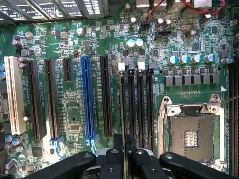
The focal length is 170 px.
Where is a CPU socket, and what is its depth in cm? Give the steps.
Position in the image: (192, 135)
Edges: (158, 133), (224, 131)
Size in the image = √((224 - 158)² + (133 - 131)²) = 66 px
True size ≈ 7.8 cm
Depth = focal length · true size / size in the image = 170 · 7.8 / 66 = 20.1 cm
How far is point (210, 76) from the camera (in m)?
0.187
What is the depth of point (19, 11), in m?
0.165
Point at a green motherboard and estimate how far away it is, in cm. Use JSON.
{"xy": [72, 43], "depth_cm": 19.3}
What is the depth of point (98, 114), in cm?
19.9
